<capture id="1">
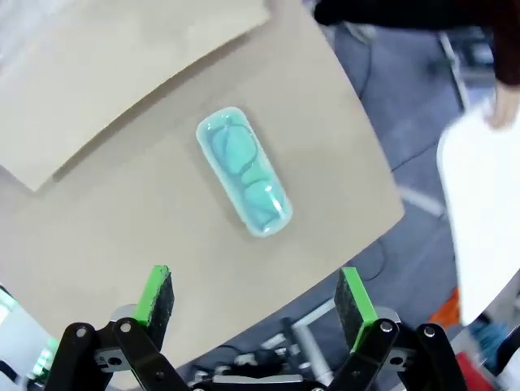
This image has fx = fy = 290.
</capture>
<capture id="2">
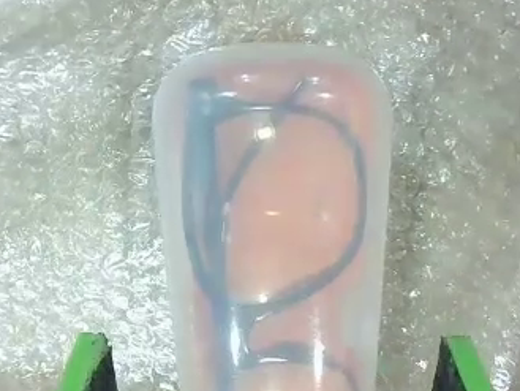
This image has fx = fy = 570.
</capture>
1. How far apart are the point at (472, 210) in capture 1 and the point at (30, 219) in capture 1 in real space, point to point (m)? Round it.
0.77 m.
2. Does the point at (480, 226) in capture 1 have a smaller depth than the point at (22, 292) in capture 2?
Nope.
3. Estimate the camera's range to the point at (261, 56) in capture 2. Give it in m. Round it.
0.15 m.
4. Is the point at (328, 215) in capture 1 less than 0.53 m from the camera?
Yep.
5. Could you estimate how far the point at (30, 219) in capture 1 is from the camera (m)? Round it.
0.31 m.
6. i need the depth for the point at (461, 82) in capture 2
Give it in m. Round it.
0.16 m.
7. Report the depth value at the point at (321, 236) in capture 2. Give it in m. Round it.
0.16 m.
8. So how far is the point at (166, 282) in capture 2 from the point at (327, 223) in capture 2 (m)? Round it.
0.06 m.
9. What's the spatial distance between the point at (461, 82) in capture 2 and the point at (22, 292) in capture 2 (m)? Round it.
0.16 m.
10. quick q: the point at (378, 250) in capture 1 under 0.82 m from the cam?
Nope.
